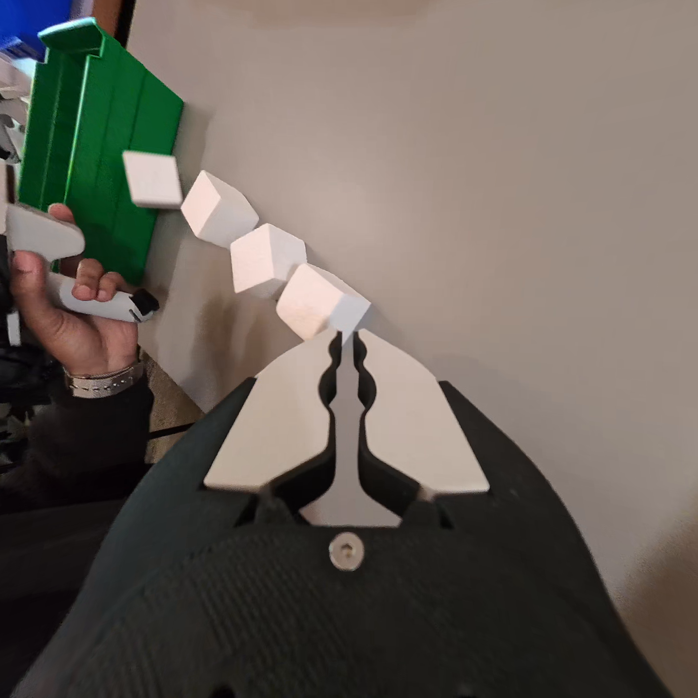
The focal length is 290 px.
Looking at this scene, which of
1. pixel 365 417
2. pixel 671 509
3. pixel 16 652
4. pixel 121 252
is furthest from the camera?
pixel 121 252

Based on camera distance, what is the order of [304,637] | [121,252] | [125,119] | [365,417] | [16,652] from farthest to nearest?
[121,252]
[125,119]
[16,652]
[365,417]
[304,637]

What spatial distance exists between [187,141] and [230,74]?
0.10m

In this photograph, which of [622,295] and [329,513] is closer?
[622,295]

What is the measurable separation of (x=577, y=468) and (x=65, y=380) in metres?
0.46

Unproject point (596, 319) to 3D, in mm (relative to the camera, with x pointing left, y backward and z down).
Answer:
(-146, -173, -17)

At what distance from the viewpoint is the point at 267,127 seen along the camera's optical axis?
318mm

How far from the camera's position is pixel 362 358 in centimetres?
11.2

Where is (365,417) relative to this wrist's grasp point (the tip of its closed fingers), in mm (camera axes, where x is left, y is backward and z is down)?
(-5, 63, 26)

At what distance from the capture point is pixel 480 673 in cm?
3.9

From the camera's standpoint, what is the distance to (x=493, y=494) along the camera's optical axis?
0.210 ft

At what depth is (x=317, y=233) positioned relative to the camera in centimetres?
28.1

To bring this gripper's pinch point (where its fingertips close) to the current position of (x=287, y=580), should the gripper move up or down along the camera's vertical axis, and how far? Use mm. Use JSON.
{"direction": "down", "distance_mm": 44}

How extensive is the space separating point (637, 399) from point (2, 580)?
0.46 m

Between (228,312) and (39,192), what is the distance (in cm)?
41.8

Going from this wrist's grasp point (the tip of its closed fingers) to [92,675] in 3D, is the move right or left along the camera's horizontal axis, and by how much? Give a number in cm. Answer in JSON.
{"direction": "left", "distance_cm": 3.3}

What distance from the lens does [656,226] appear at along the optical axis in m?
0.16

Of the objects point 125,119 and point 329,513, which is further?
point 125,119

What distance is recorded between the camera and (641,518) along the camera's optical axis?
0.16m

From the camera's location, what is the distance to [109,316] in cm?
29.2

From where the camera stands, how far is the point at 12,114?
602mm

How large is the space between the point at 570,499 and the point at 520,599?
0.18 m

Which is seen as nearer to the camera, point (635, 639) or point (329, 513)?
point (635, 639)

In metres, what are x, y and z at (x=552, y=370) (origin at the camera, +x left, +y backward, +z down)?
(-0.127, -0.183, 0.013)

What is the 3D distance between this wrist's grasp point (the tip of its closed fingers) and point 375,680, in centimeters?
11.9

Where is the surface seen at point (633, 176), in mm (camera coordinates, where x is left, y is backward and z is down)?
(-161, -166, -98)

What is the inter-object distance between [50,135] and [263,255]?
495 millimetres
